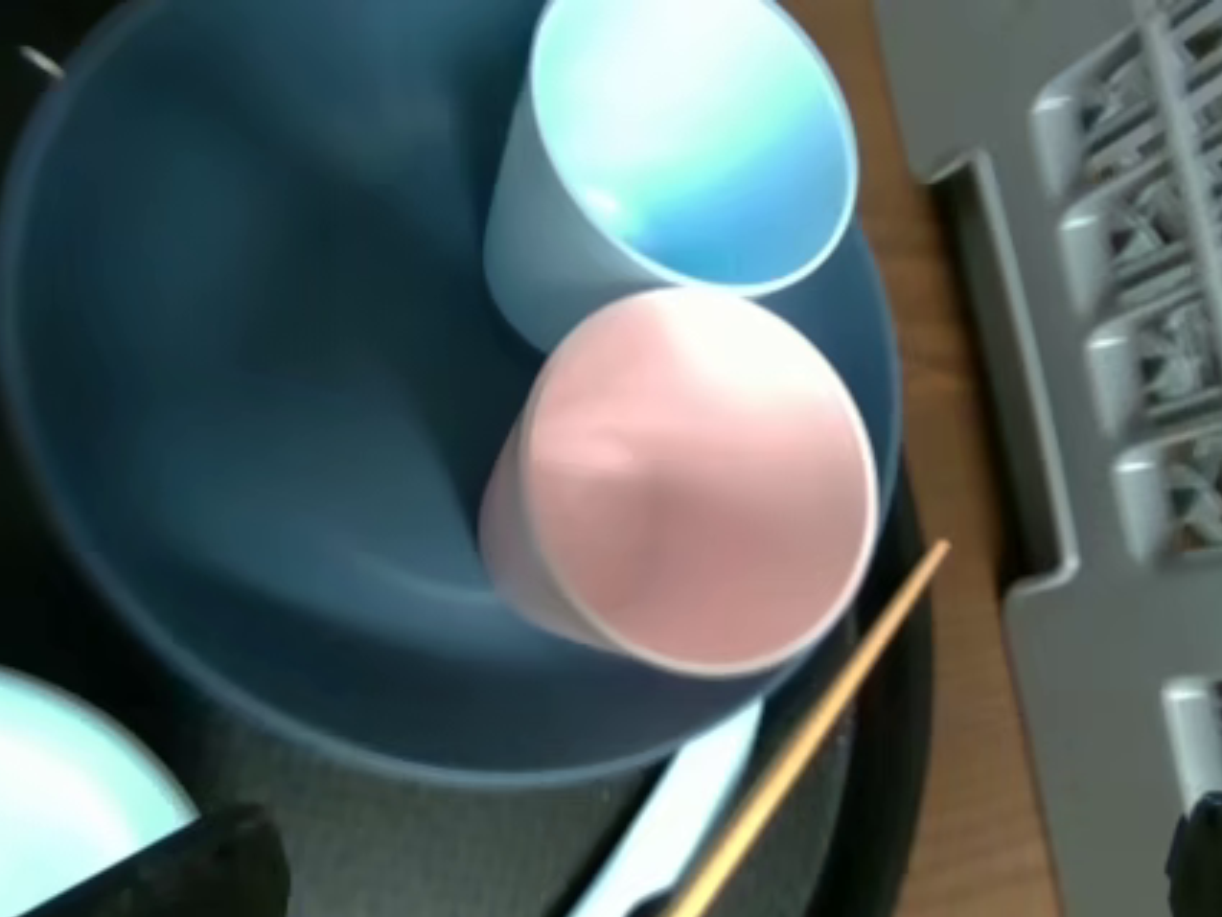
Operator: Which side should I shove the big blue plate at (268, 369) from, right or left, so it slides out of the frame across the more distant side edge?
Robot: left
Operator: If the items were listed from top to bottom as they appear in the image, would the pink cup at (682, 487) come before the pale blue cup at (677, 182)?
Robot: no
